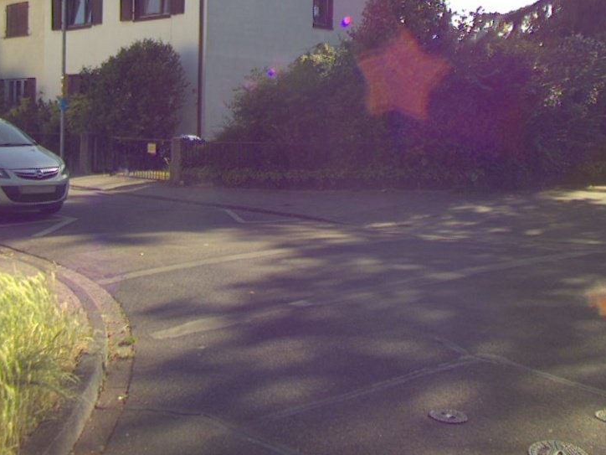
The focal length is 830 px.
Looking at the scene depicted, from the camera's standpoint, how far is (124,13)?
2542cm

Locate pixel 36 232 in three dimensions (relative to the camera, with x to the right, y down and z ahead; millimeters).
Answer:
(-3319, 86, 10103)

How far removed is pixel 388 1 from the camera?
17.3 m

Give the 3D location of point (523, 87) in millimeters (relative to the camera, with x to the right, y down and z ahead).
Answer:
(4253, -2644, 16760)

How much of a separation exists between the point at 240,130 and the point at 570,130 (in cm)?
740

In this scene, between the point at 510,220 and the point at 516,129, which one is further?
the point at 516,129

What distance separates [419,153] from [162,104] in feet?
27.0

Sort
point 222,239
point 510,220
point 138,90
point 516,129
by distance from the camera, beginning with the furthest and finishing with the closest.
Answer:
1. point 138,90
2. point 516,129
3. point 510,220
4. point 222,239

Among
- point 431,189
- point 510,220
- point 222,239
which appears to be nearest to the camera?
point 222,239

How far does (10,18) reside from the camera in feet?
99.6

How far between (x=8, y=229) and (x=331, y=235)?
161 inches

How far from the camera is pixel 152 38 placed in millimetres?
22570

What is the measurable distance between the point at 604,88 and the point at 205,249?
15046 mm

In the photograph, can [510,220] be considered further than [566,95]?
No

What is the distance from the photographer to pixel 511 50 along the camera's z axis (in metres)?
17.2

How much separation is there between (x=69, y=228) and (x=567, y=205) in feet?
28.7

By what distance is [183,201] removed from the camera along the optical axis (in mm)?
14902

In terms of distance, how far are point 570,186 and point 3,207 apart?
39.2ft

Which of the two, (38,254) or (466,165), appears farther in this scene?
(466,165)

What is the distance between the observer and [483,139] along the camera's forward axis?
17294mm

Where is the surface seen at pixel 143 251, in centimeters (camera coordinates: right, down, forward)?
(-173, 26, 895)

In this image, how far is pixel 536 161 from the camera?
18.6 meters

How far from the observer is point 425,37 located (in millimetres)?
17124
